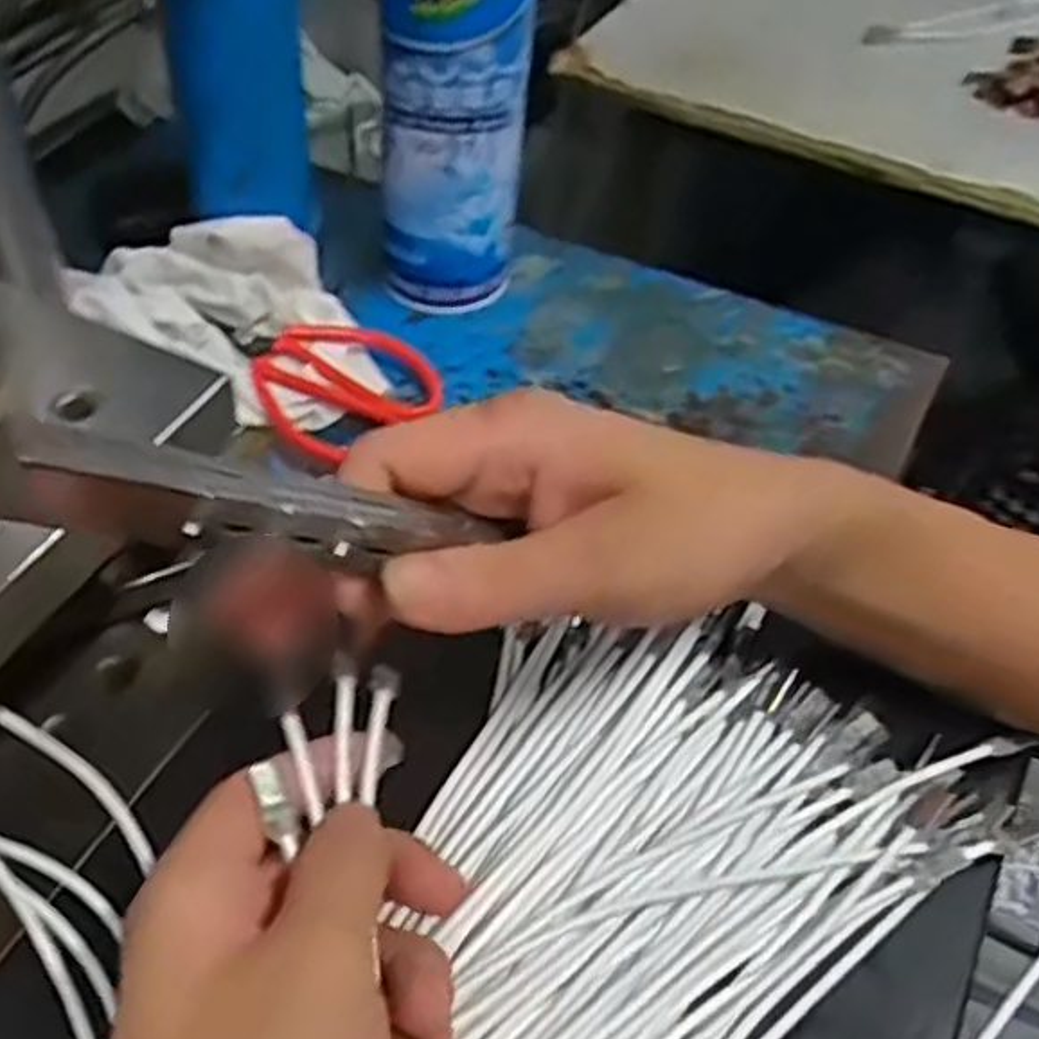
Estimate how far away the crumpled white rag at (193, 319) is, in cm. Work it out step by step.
Edges: (65, 272), (388, 387)
True span ≈ 15.7 cm
Span in the image = sqrt((388 - 65)^2 + (387 - 272)^2) = 343 px
Focal length ≈ 1050 px
Depth = focal length * true span / span in the image = 1050 * 15.7 / 343 = 48.1 cm
